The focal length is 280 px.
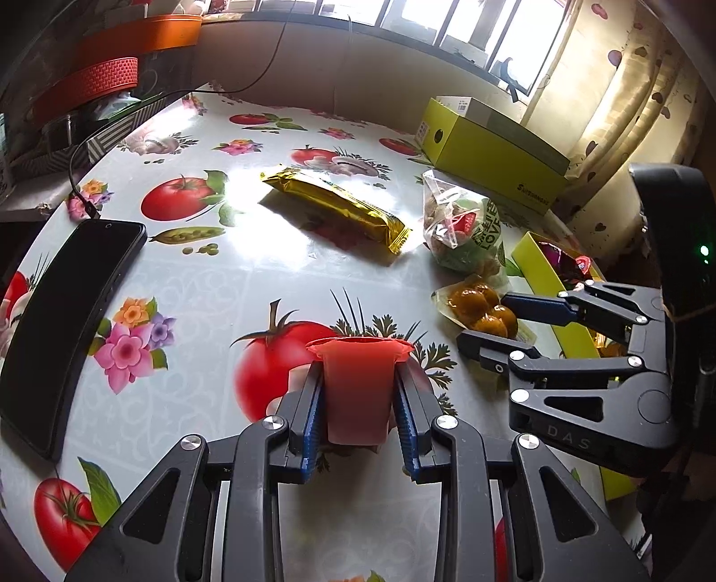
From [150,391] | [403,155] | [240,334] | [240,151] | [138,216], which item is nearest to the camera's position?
[150,391]

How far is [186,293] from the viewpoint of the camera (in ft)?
0.441

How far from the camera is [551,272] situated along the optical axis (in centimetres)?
21.1

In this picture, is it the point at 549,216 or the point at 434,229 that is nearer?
the point at 434,229

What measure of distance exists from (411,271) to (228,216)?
5.59 inches

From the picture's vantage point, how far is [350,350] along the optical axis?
0.103m

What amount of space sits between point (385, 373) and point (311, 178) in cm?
16.7

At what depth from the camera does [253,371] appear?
0.121m

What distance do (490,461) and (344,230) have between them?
18.1 cm

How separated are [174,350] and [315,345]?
0.073 m

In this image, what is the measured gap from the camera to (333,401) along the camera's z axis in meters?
0.101

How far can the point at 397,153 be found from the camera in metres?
0.369

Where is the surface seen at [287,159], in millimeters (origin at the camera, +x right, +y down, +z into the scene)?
(-74, -153, 263)

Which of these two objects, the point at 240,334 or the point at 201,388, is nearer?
the point at 201,388

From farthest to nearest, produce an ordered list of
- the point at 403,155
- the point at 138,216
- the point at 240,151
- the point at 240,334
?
the point at 403,155, the point at 240,151, the point at 138,216, the point at 240,334

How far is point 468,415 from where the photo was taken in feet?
0.445

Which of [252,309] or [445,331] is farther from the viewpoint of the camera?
[445,331]

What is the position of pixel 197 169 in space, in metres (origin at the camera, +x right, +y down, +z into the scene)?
(-0.154, -0.128, 0.213)

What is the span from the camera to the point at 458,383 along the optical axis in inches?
5.83

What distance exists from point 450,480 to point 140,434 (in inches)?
4.86

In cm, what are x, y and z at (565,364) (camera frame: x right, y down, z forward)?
(9.3, 2.8, 9.4)

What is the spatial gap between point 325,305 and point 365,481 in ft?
0.318

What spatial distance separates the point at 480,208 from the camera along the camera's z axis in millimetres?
183
